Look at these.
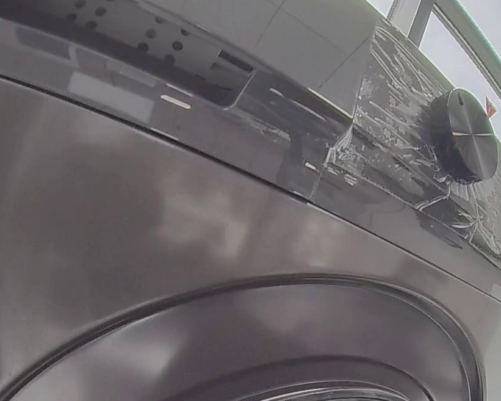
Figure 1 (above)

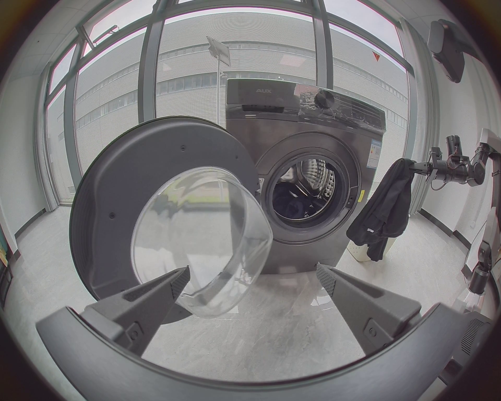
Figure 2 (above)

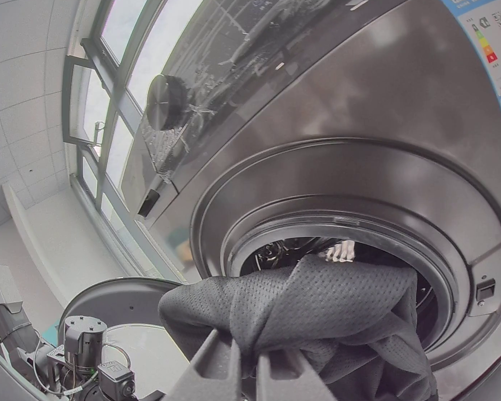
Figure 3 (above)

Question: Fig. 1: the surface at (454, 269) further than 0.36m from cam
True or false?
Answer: False

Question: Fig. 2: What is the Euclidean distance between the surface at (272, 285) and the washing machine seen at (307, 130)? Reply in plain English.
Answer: My estimate is 0.694m.

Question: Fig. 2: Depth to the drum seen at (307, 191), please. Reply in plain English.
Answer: The drum seen at (307, 191) sits about 0.777m away.

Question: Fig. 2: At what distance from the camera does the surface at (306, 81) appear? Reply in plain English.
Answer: Its depth is about 0.813m.

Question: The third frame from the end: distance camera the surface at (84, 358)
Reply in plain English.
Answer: Approximately 0.115m.

